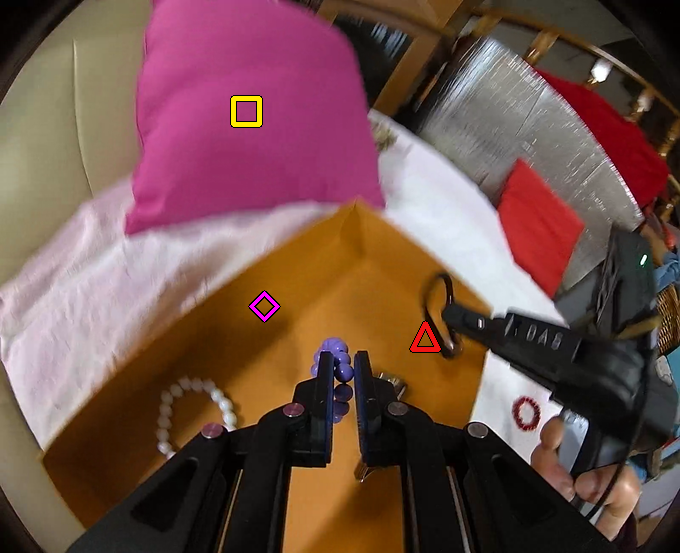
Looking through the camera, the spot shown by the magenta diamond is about 221 mm away.
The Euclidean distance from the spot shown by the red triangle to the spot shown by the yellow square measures 299 mm.
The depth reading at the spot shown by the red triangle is 276 mm.
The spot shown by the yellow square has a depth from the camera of 194 mm.
